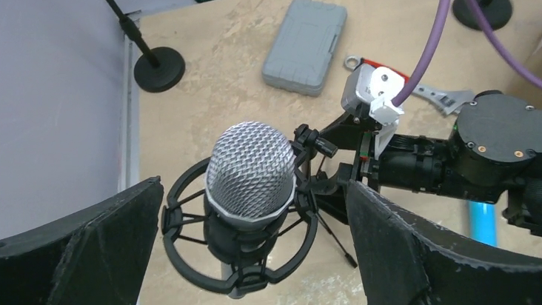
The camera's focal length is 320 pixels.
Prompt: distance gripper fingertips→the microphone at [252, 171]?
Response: 0.3 inches

